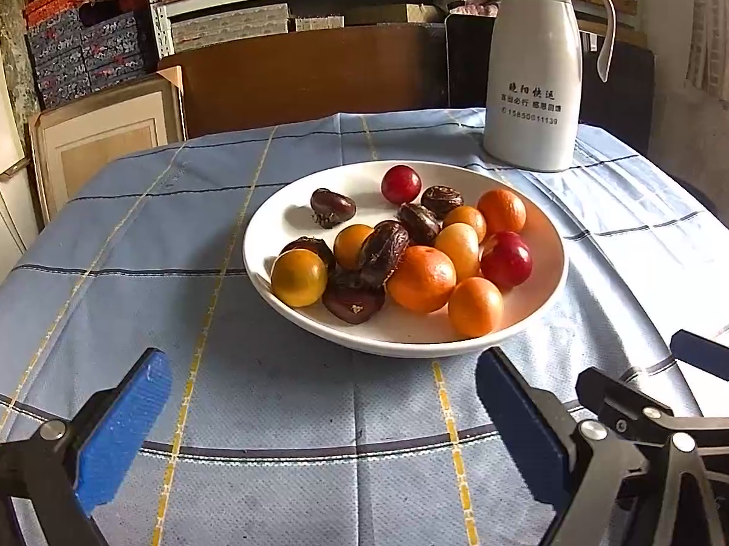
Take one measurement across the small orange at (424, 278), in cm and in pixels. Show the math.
Real size ≈ 4.2 cm
Opposite edges: (406, 308), (441, 252)
Size in pixels = √((441 - 406)² + (308 - 252)²) = 66 px
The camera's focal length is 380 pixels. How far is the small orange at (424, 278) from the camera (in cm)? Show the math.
Distance = focal length · real size / size in pixels = 380 · 4.2 / 66 = 24.2 cm
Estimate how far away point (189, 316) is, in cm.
27.5
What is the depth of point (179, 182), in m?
0.486
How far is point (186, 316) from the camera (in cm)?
27.5
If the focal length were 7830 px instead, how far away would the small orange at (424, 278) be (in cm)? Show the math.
Distance = focal length · real size / size in pixels = 7830 · 4.2 / 66 = 498.3 cm
